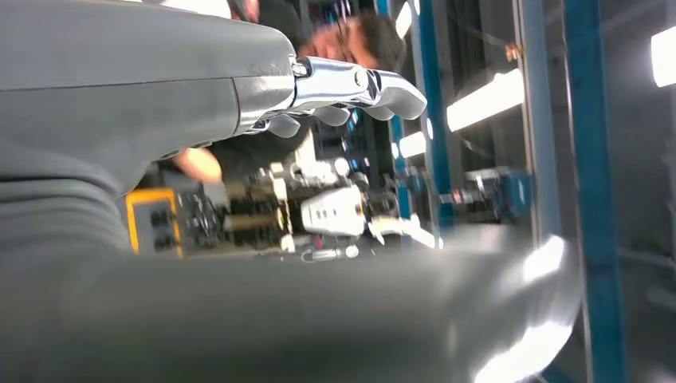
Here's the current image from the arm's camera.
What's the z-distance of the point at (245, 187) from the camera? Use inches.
Approximately 89.6in.
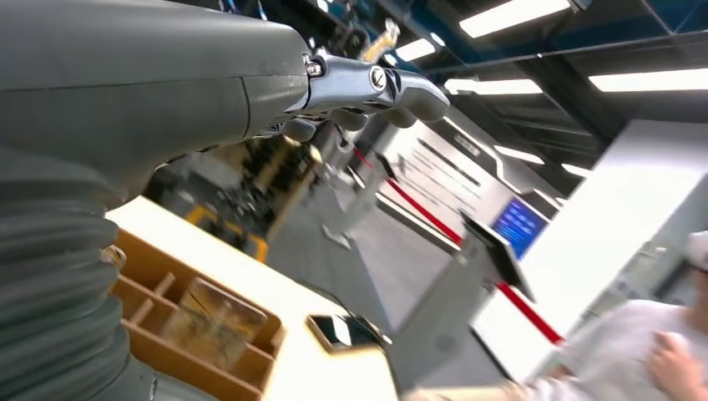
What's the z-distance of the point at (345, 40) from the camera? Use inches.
Approximately 80.8in.
